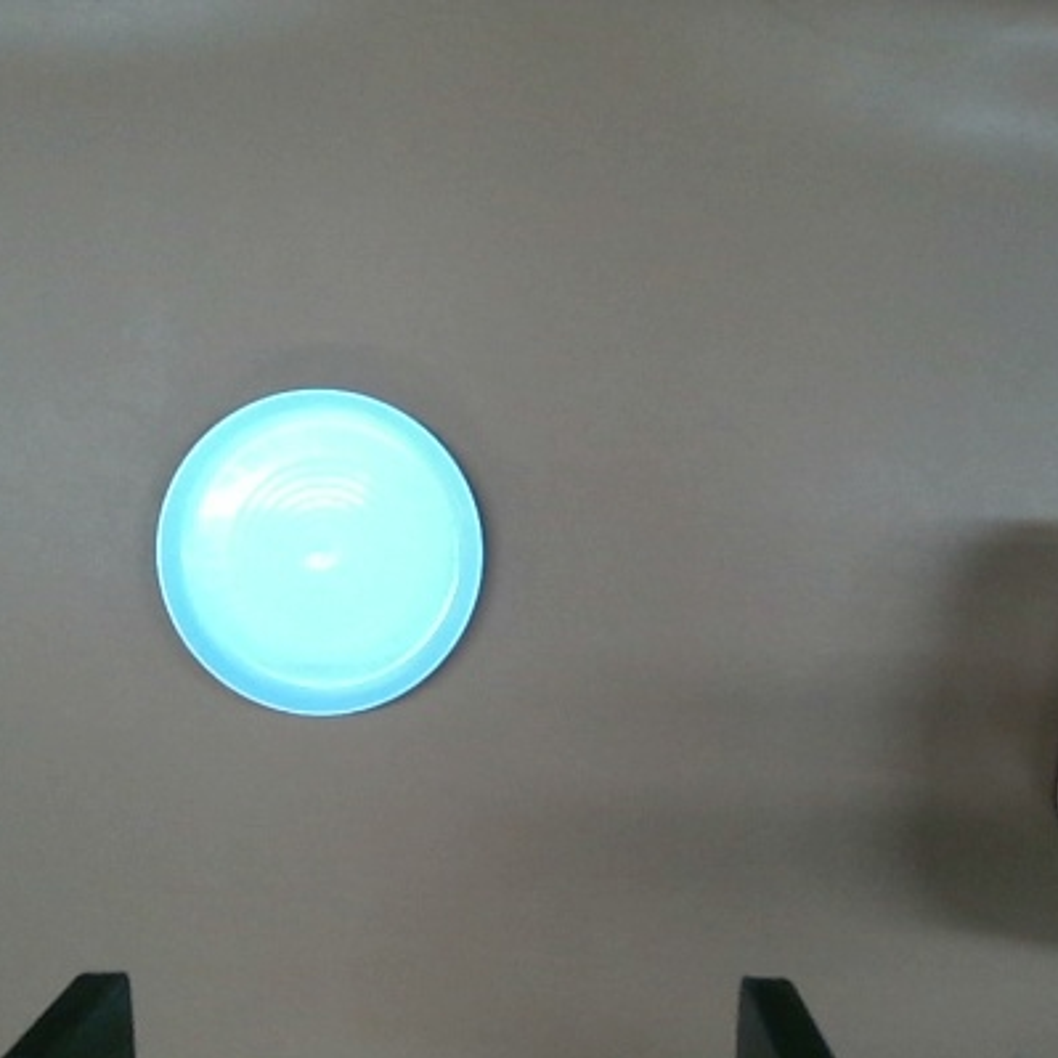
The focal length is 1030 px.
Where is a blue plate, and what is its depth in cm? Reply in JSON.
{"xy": [322, 536], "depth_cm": 59.5}
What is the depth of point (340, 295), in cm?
59.2
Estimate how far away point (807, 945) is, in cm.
63.3
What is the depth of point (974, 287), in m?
0.604
